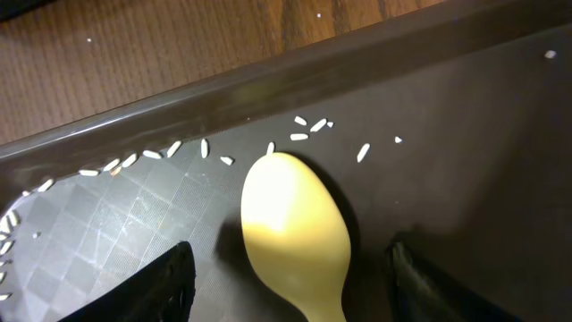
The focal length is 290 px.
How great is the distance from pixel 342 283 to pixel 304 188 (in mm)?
35

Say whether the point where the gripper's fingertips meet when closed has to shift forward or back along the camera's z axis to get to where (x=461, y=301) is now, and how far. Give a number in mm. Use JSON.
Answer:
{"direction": "back", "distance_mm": 35}

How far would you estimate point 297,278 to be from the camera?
9.3 cm

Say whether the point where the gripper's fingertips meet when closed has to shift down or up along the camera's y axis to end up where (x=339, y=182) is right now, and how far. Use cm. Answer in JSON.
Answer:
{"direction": "up", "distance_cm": 2.7}

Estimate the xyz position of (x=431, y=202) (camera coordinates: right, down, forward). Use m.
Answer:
(0.051, 0.015, 0.099)

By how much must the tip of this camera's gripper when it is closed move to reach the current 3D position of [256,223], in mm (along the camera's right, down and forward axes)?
(-9, -14, 2)

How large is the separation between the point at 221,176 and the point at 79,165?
0.183ft

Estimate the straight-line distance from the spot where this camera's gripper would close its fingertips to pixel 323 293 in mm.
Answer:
16

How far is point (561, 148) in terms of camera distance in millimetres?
95

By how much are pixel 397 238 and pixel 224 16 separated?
10.1cm

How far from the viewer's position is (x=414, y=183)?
9.9 cm

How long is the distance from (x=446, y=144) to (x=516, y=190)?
0.028 metres

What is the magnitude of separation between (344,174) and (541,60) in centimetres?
7.4

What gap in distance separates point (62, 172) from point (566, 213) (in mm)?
181

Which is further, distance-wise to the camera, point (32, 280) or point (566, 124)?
point (32, 280)

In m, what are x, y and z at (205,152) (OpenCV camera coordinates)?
(-0.028, -0.003, 0.105)

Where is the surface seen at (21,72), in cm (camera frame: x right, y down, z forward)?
(-10.4, -3.5, 11.5)

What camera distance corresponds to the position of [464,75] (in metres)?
0.096

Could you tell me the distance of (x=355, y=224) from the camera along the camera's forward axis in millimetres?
102

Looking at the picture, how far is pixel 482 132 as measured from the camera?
0.097 m

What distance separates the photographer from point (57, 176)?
0.366 ft

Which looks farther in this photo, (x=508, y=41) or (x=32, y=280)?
(x=32, y=280)

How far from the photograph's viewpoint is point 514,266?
0.322ft

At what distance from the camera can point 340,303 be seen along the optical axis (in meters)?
0.101
